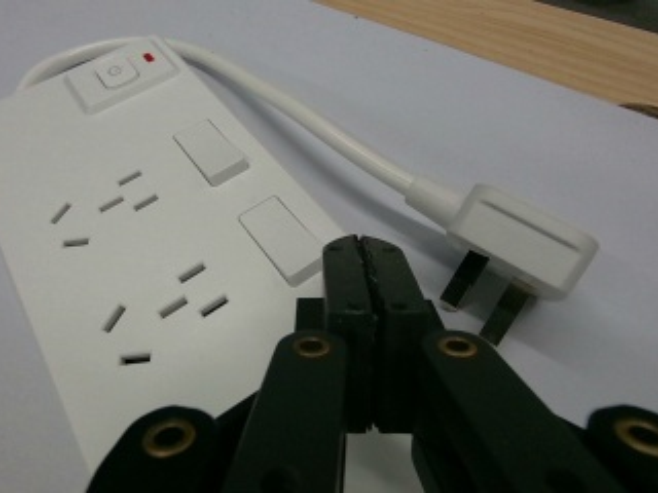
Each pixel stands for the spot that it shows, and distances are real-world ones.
The Euclidean distance from the spot at (247,138) to the spot at (531,165) measures 4.2 inches.
Between the spot at (270,128) and the spot at (247,138), the one that lies farther from the camera is the spot at (270,128).
The distance from the camera to the spot at (531,165) comes out to 6.8 inches.
From the camera's viewpoint, the closer of the spot at (508,56) and the spot at (48,118) is the spot at (48,118).
The depth of the spot at (3,354) is 5.5 inches.
